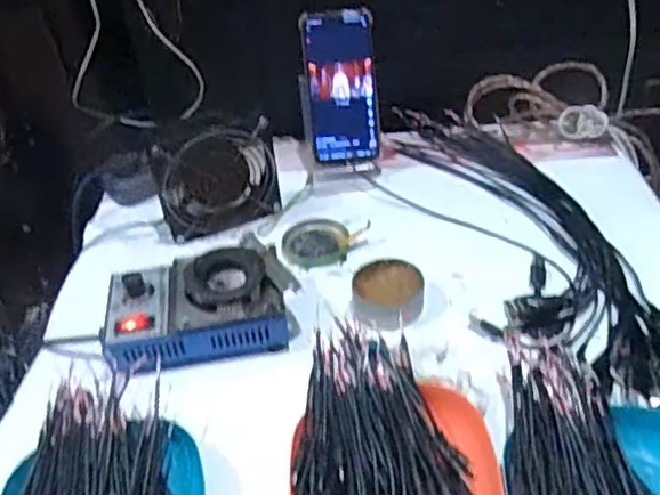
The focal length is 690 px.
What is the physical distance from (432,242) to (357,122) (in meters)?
0.169

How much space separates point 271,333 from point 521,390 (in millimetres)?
206

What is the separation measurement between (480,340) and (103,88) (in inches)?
18.77

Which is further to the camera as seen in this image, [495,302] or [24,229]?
[24,229]

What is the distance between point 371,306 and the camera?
597 mm

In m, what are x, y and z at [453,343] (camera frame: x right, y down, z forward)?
(0.104, 0.081, 0.579)

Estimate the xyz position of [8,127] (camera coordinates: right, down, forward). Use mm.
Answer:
(-371, -139, 805)

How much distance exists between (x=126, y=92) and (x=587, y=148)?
51.5 centimetres

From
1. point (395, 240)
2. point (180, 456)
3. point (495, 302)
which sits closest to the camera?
point (180, 456)

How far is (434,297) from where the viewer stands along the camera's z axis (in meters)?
0.623

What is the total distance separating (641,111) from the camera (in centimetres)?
82.9

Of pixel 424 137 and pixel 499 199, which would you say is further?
pixel 424 137

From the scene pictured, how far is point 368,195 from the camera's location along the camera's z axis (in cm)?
74.3

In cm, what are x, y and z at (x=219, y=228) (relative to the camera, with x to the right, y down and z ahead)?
(-11.4, -2.0, 71.9)

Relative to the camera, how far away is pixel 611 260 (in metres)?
0.621

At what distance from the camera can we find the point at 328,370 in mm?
507

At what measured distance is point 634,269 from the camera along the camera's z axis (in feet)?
1.996

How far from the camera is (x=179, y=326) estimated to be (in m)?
0.562

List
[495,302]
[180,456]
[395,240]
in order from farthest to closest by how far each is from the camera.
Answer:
1. [395,240]
2. [495,302]
3. [180,456]

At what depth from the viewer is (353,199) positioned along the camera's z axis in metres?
0.741

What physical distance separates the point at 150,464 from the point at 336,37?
0.483 metres

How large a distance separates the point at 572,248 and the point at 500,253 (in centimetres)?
6.6

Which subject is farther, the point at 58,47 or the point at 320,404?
the point at 58,47
